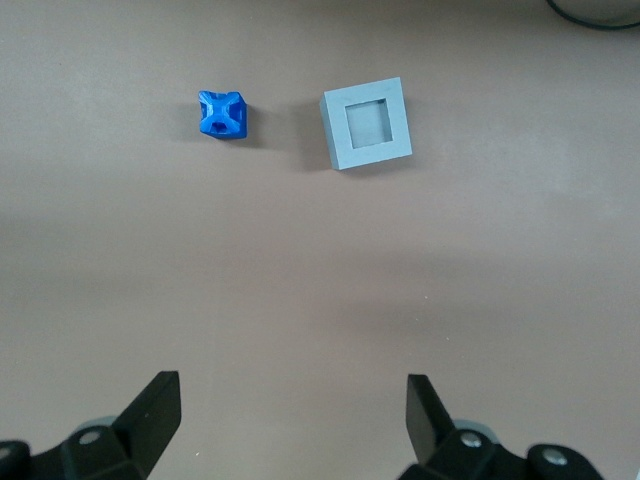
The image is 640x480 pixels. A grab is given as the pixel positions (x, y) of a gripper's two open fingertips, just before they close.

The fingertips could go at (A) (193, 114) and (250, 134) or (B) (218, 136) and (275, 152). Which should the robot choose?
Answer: A

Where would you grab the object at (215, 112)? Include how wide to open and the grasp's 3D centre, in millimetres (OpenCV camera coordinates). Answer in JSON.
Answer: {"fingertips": [[195, 114], [250, 116]], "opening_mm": 63, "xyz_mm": [-119, -148, 453]}

